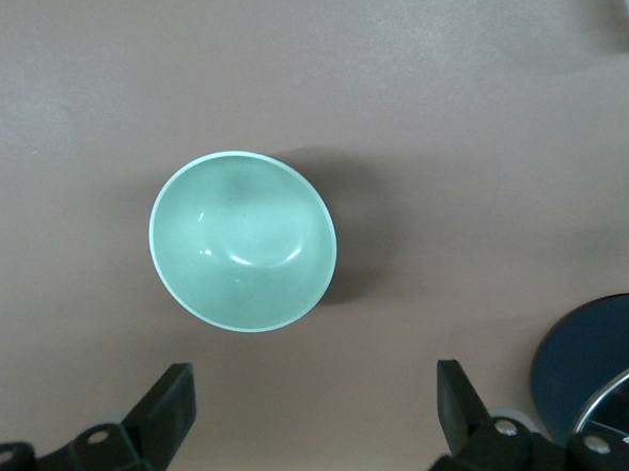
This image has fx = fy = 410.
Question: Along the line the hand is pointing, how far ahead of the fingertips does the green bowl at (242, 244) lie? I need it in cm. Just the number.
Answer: 18.4

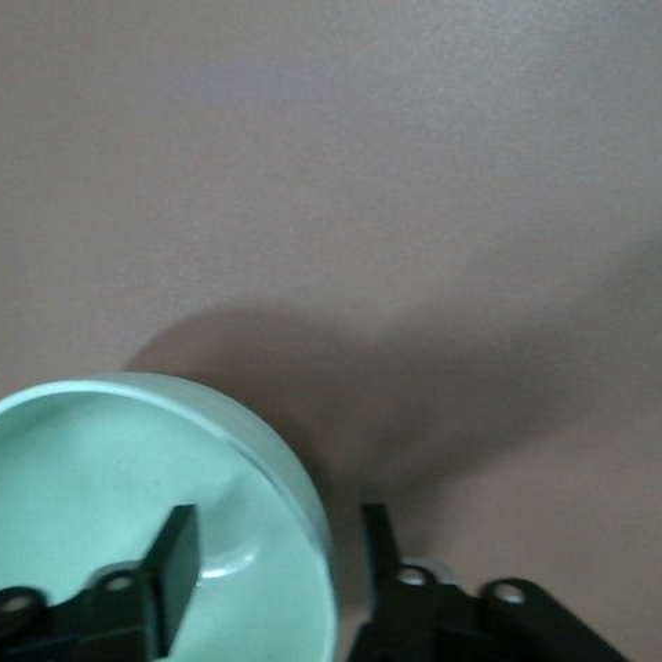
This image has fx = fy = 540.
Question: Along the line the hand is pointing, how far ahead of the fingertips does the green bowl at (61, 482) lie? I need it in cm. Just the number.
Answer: 2.4

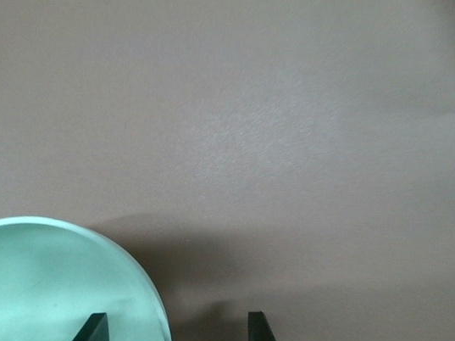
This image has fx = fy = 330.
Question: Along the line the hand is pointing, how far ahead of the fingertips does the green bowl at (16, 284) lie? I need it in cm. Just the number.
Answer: 3.6

